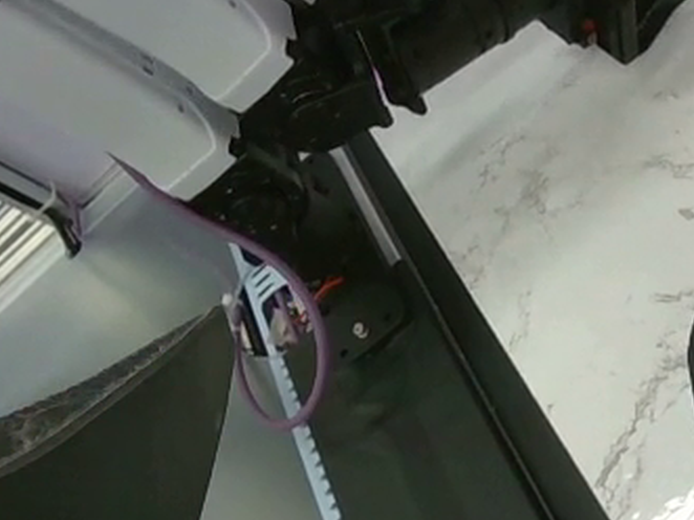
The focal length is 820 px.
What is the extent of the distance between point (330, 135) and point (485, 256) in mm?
139

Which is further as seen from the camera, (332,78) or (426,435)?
(426,435)

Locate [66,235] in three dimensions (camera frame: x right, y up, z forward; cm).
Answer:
(-28.1, 2.6, 87.9)

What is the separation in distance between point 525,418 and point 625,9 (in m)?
0.248

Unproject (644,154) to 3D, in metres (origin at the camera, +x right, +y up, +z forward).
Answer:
(0.189, 0.067, 0.499)

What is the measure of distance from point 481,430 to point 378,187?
0.737 feet

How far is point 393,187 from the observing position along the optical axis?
2.069ft

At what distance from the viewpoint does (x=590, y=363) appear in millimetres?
466

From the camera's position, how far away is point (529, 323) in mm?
503

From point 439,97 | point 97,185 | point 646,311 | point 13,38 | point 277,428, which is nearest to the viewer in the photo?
point 13,38

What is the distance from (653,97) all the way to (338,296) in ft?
0.850

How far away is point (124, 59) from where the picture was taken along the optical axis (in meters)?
0.445

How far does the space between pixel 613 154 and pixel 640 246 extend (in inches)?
2.85

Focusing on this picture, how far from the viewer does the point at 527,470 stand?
1.542 ft

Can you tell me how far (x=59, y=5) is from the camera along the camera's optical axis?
0.425 metres

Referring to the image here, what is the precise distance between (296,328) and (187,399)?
49.9 centimetres

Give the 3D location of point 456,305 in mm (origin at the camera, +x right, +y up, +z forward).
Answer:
(74, -30, 547)

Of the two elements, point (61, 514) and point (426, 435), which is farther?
point (426, 435)

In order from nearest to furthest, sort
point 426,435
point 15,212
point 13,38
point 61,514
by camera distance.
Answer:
point 61,514 < point 13,38 < point 426,435 < point 15,212

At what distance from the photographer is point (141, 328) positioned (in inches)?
29.44

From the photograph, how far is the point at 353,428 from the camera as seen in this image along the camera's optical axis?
0.553 meters

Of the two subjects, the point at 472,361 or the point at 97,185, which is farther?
the point at 97,185

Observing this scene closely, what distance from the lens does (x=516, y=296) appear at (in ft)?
1.697
